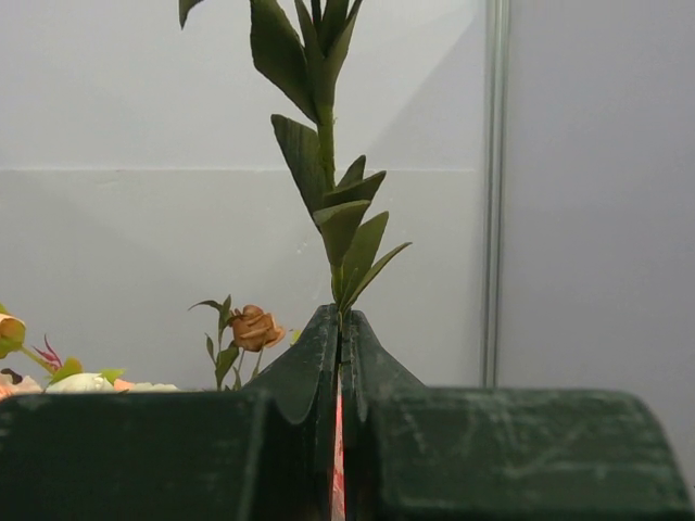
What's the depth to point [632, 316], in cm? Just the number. 78.6
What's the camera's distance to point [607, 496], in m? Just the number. 0.029
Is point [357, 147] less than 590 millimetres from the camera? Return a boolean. False
